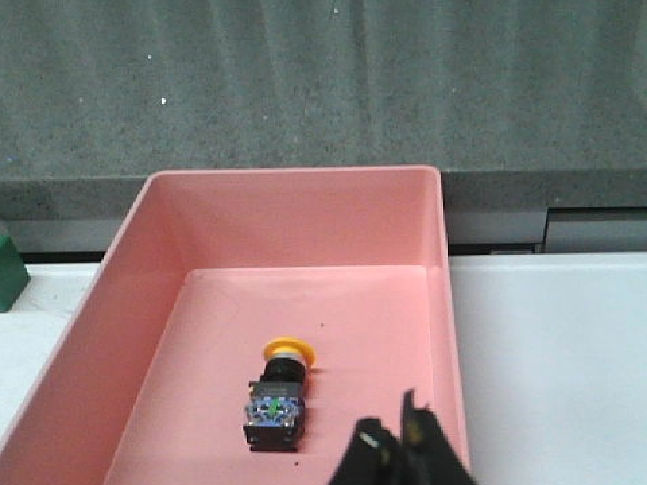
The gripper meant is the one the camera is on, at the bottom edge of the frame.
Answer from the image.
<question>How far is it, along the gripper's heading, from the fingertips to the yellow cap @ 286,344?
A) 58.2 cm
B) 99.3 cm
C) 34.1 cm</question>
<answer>C</answer>
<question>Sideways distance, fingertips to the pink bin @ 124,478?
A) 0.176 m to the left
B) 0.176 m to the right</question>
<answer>A</answer>
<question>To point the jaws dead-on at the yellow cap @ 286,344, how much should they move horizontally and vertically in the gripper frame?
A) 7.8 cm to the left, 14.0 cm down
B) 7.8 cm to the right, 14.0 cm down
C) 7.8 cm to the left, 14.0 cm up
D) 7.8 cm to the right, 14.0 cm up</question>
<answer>A</answer>
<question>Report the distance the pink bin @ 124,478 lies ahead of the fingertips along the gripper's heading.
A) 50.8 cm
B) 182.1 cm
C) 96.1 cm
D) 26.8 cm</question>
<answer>D</answer>
